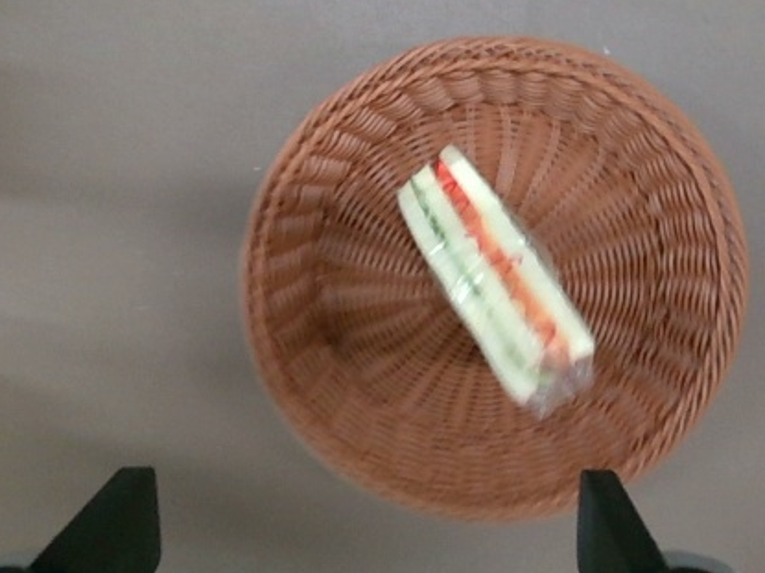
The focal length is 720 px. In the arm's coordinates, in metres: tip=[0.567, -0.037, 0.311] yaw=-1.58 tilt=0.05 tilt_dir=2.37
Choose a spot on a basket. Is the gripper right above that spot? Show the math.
Basket: pixel (371, 365)
Going straight down, the gripper lands at: (419, 243)
Gap right in the picture: about -0.032 m
Gap up in the picture: about -0.084 m
Picture right, in the arm's axes = (cos(yaw), sin(yaw)) = (cos(-1.58), sin(-1.58)) = (-0.009, -1.000)
Picture up, in the arm's axes = (-sin(yaw), cos(yaw)) = (1.000, -0.009)
Move = gap right * picture right + gap up * picture up = -0.032 * (-0.009, -1.000) + (-0.084) * (1.000, -0.009) = (-0.084, 0.033) m
Target = tip + move = (0.567, -0.037) + (-0.084, 0.033) = (0.483, -0.004) m
Distance to move = sqrt((-0.084)^2 + 0.033^2) = 0.090 m
Lined up (within 0.02 m)? 0.090 >= 0.02, so no
